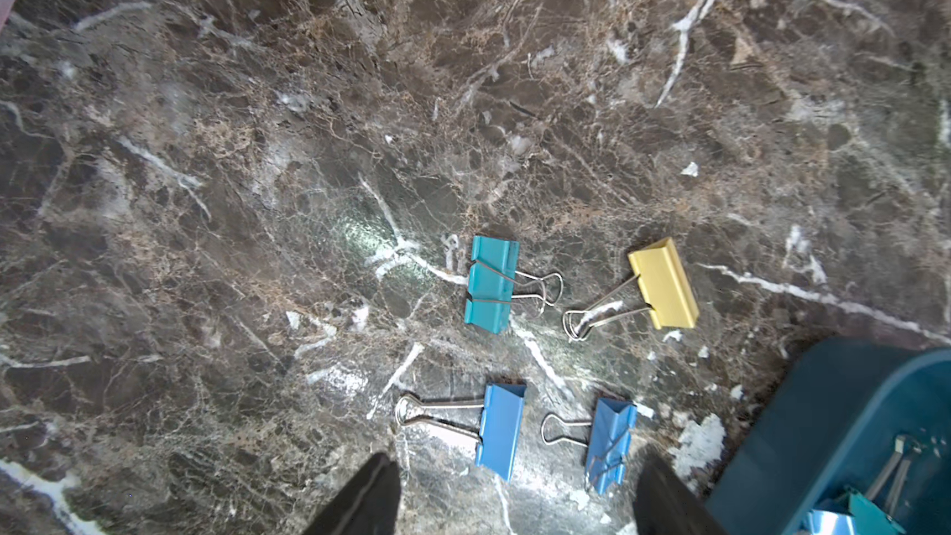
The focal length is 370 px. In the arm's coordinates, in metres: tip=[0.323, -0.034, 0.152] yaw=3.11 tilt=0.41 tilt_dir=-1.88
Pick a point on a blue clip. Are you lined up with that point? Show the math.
Blue clip: pixel (614, 414)
Spot straight below the gripper: (488, 330)
Offset right in the image ≈ 0.075 m
Offset up in the image ≈ -0.046 m
Image right, in the arm's axes = (cos(yaw), sin(yaw)) = (cos(3.11), sin(3.11)) = (-1.000, 0.032)
Image up, in the arm's axes = (-sin(yaw), cos(yaw)) = (-0.032, -1.000)
Move = offset right × image right + offset up × image up = 0.075 × (-1.000, 0.032) + (-0.046) × (-0.032, -1.000) = (-0.074, 0.048) m
Goal = tip + move = (0.323, -0.034) + (-0.074, 0.048) = (0.249, 0.014) m
Length of the move = √((-0.074)² + 0.048²) = 0.088 m
Lined up (within 0.02 m)? 0.088 ≥ 0.02, so no
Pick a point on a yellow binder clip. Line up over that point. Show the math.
Yellow binder clip: pixel (665, 289)
Spot straight below the gripper: (488, 330)
Offset right in the image ≈ 0.106 m
Offset up in the image ≈ 0.025 m
Image right, in the arm's axes = (cos(yaw), sin(yaw)) = (cos(3.11), sin(3.11)) = (-1.000, 0.032)
Image up, in the arm's axes = (-sin(yaw), cos(yaw)) = (-0.032, -1.000)
Move = offset right × image right + offset up × image up = 0.106 × (-1.000, 0.032) + 0.025 × (-0.032, -1.000) = (-0.107, -0.022) m
Goal = tip + move = (0.323, -0.034) + (-0.107, -0.022) = (0.216, -0.056) m
Length of the move = √((-0.107)² + (-0.022)²) = 0.109 m
Already lined up (within 0.02 m)? 0.109 ≥ 0.02, so no
